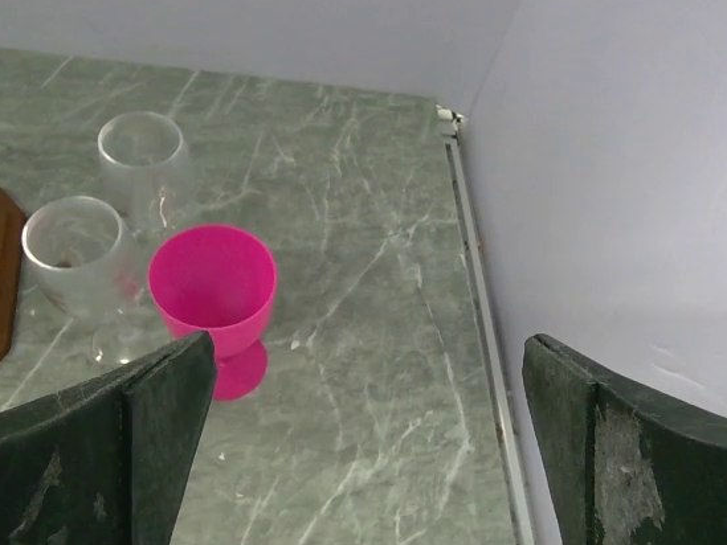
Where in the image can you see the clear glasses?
[74, 250]

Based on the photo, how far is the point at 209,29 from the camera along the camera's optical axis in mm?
647

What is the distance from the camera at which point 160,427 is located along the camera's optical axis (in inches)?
4.58

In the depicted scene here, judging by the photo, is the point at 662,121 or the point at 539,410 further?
the point at 662,121

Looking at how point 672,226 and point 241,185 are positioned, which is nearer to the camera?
point 672,226

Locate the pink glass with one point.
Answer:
[213, 299]

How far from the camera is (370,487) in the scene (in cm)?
46.1

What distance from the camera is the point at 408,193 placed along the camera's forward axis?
0.65m

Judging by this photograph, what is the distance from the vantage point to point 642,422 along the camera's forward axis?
0.254ft

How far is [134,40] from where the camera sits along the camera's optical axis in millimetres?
655

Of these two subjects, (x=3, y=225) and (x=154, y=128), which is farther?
(x=3, y=225)

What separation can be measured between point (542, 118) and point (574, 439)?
501 mm

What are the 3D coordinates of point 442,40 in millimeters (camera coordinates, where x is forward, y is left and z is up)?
(657, -101, 294)

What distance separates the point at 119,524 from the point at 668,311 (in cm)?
36.7

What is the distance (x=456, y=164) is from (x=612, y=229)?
315 millimetres

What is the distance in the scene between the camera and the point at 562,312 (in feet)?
1.61

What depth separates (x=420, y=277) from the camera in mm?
586

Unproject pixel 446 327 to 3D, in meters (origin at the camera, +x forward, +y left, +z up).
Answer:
(0.559, -0.090, -0.059)

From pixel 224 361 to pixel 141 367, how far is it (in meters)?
0.38
